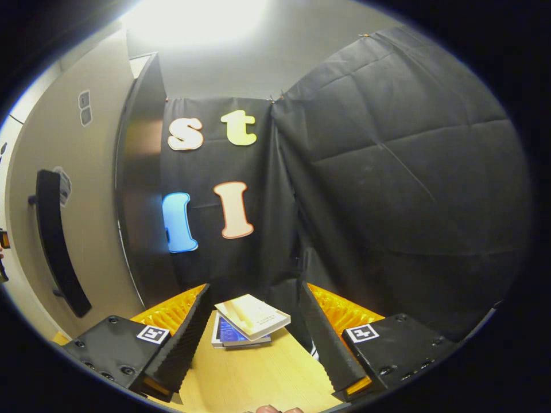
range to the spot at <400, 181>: 0.454 meters
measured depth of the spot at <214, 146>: 0.890 meters
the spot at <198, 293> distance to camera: 0.115 meters
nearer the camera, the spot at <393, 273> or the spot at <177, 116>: the spot at <393, 273>
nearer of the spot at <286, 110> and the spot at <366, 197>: the spot at <366, 197>
